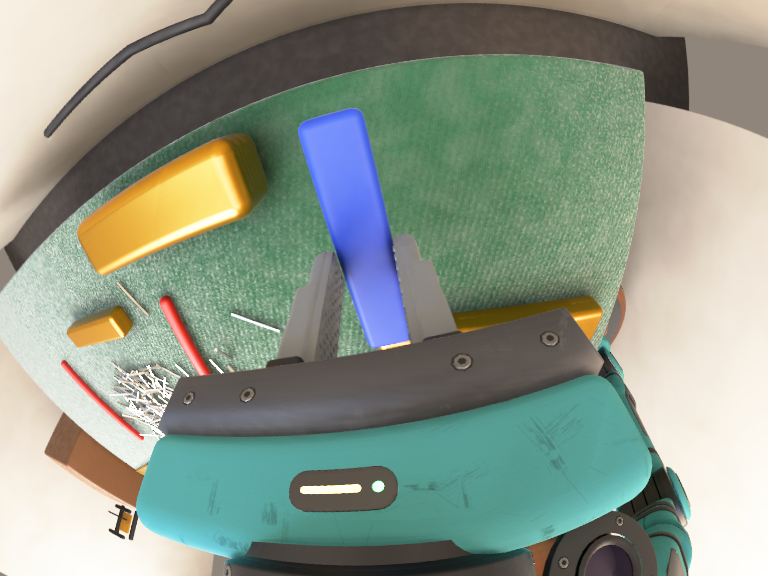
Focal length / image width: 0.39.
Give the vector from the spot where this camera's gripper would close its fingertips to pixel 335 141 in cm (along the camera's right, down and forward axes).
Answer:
(-1.2, -4.8, -3.7)

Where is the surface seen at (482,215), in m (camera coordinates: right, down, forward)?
(0.116, -0.086, 0.329)

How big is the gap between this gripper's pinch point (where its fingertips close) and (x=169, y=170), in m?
0.208

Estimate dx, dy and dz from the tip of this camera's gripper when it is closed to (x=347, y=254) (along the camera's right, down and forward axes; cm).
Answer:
(-1.0, -0.2, -0.5)

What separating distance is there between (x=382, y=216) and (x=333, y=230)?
2.5 centimetres

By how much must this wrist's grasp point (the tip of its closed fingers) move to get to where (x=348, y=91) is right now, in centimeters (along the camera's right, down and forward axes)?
(-2.6, -17.7, 9.2)

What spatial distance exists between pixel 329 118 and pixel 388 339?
0.130 meters

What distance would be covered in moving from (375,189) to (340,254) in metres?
0.038

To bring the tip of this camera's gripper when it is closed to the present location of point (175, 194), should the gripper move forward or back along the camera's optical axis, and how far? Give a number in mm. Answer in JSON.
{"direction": "forward", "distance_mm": 58}

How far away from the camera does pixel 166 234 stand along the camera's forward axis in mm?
231

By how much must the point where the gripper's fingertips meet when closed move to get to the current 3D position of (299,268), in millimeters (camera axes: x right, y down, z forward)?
(-96, -10, 204)

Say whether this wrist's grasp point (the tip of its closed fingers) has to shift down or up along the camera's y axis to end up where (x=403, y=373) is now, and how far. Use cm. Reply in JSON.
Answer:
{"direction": "down", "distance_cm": 3.2}

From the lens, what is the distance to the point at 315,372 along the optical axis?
0.065 meters

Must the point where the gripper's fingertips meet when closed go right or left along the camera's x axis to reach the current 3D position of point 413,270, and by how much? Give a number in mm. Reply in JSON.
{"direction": "right", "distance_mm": 20}

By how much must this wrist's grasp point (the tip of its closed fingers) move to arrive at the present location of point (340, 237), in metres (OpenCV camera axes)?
(-0.013, -0.010, -0.010)

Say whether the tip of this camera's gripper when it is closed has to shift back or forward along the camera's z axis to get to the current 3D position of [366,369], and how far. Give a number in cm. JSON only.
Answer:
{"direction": "back", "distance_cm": 8.9}

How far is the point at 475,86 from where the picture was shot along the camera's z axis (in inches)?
9.59

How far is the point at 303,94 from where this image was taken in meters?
0.241

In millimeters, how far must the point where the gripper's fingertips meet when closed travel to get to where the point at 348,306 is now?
248

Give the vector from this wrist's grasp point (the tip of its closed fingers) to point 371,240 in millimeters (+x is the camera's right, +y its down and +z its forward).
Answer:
(2, -9, -8)
